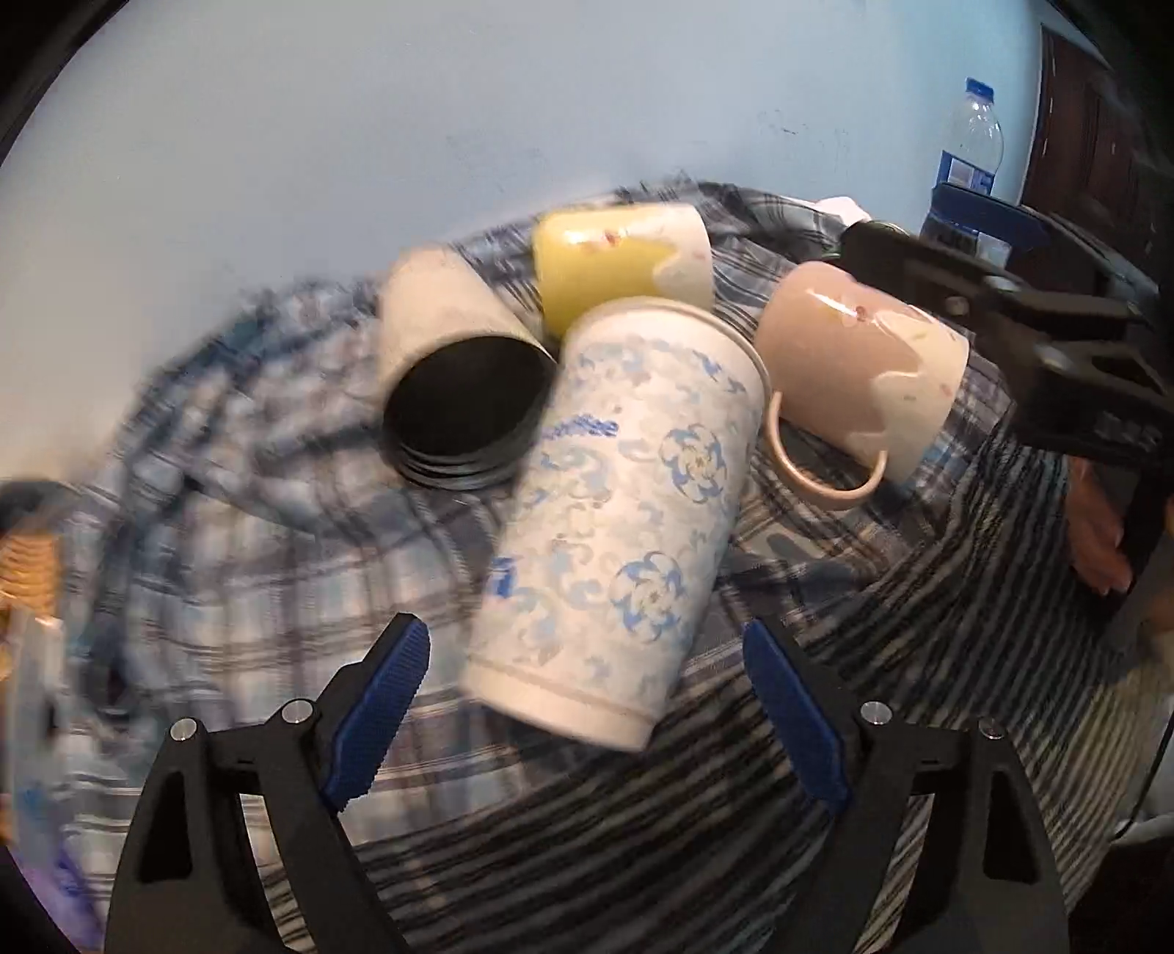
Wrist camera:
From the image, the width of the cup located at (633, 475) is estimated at 0.065 m.
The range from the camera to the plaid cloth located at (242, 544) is 0.210 m.
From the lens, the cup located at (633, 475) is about 0.122 m away.
